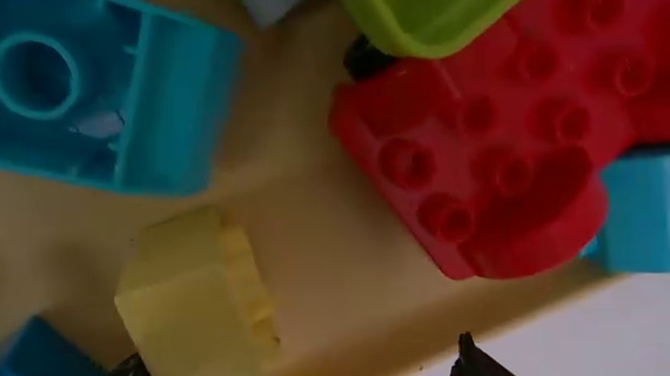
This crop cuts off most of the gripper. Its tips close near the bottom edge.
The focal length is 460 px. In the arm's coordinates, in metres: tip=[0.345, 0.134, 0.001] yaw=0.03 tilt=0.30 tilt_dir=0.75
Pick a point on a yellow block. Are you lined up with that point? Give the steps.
Yellow block: at (194, 324)
Going straight down, the gripper lands at: (284, 315)
Offset right in the image ≈ -0.021 m
Offset up in the image ≈ 0.017 m
Image right, in the arm's axes = (cos(yaw), sin(yaw)) = (cos(0.03), sin(0.03)) = (1.000, 0.030)
Image up, in the arm's axes = (-sin(yaw), cos(yaw)) = (-0.030, 1.000)
Move = offset right * image right + offset up * image up = -0.021 * (1.000, 0.030) + 0.017 * (-0.030, 1.000) = (-0.022, 0.016) m
New position = tip + move = (0.345, 0.134) + (-0.022, 0.016) = (0.323, 0.150) m
Distance to move = sqrt((-0.022)^2 + 0.016^2) = 0.027 m
Lined up (within 0.02 m)? 0.027 >= 0.02, so no
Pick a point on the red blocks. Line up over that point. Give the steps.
Red blocks: at (422, 143)
Going straight down, the gripper lands at: (284, 315)
Offset right in the image ≈ 0.024 m
Offset up in the image ≈ 0.046 m
Image right, in the arm's axes = (cos(yaw), sin(yaw)) = (cos(0.03), sin(0.03)) = (1.000, 0.030)
Image up, in the arm's axes = (-sin(yaw), cos(yaw)) = (-0.030, 1.000)
Move = offset right * image right + offset up * image up = 0.024 * (1.000, 0.030) + 0.046 * (-0.030, 1.000) = (0.023, 0.047) m
New position = tip + move = (0.345, 0.134) + (0.023, 0.047) = (0.368, 0.181) m
Distance to move = sqrt(0.023^2 + 0.047^2) = 0.052 m
Lined up before moving (within 0.02 m)? 0.052 >= 0.02, so no
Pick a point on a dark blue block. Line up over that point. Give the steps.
Dark blue block: at (37, 373)
Going straight down, the gripper lands at: (284, 315)
Offset right in the image ≈ -0.055 m
Offset up in the image ≈ -0.001 m
Image right, in the arm's axes = (cos(yaw), sin(yaw)) = (cos(0.03), sin(0.03)) = (1.000, 0.030)
Image up, in the arm's axes = (-sin(yaw), cos(yaw)) = (-0.030, 1.000)
Move = offset right * image right + offset up * image up = -0.055 * (1.000, 0.030) + (-0.001) * (-0.030, 1.000) = (-0.055, -0.003) m
New position = tip + move = (0.345, 0.134) + (-0.055, -0.003) = (0.290, 0.131) m
Distance to move = sqrt((-0.055)^2 + (-0.003)^2) = 0.055 m
Lined up before moving (within 0.02 m)? 0.055 >= 0.02, so no
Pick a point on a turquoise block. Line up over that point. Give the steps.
Turquoise block: at (172, 96)
Going straight down, the gripper lands at: (284, 315)
Offset right in the image ≈ -0.022 m
Offset up in the image ≈ 0.056 m
Image right, in the arm's axes = (cos(yaw), sin(yaw)) = (cos(0.03), sin(0.03)) = (1.000, 0.030)
Image up, in the arm's axes = (-sin(yaw), cos(yaw)) = (-0.030, 1.000)
Move = offset right * image right + offset up * image up = -0.022 * (1.000, 0.030) + 0.056 * (-0.030, 1.000) = (-0.024, 0.055) m
New position = tip + move = (0.345, 0.134) + (-0.024, 0.055) = (0.321, 0.189) m
Distance to move = sqrt((-0.024)^2 + 0.055^2) = 0.060 m
Lined up before moving (within 0.02 m)? 0.060 >= 0.02, so no
